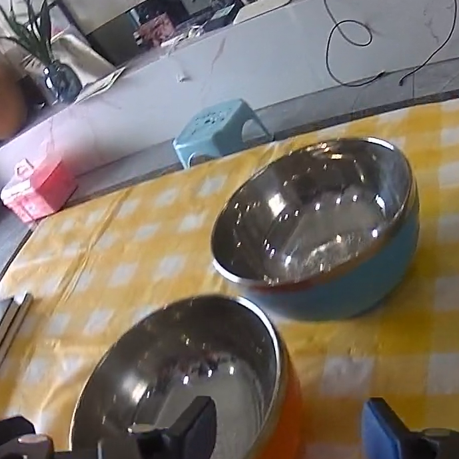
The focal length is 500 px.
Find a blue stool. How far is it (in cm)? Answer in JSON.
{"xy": [211, 134], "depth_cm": 125.8}
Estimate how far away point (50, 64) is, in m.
1.673
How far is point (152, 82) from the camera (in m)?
1.578
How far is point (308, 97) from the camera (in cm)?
150.7
